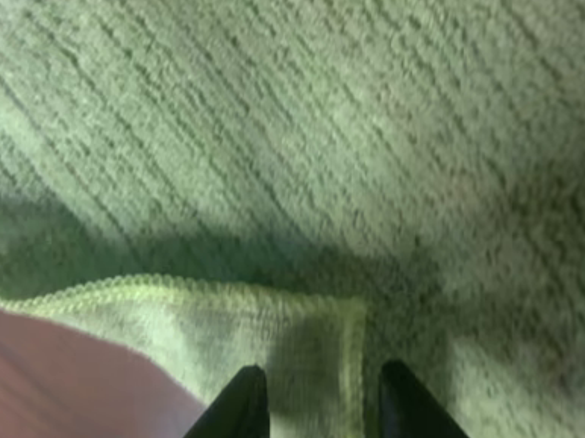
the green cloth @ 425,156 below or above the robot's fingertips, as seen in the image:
above
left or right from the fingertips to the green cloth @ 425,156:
right
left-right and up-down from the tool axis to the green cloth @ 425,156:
right by 2.0 cm, up by 4.4 cm
